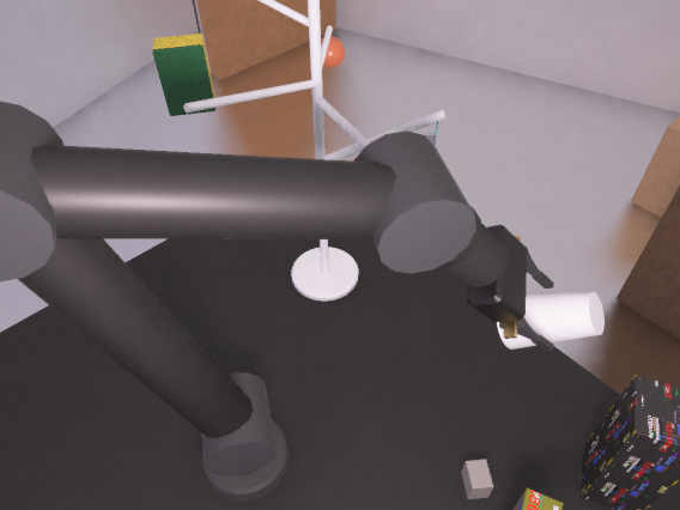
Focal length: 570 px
From the viewpoint of this photo, the block located at column 477, row 479 is 29.1 inches away.
Looking through the camera, pixel column 339, row 280 is about 39.1 inches away.
The box located at column 643, row 445 and the cup located at column 560, row 317 are 6.2 inches apart.
The depth of the sponge located at column 183, row 71 is 30.2 inches.
Relative to the camera, pixel column 356, row 268 sits at a depth of 39.8 inches.
The distance from the camera to the box located at column 643, row 445 is 24.7 inches.
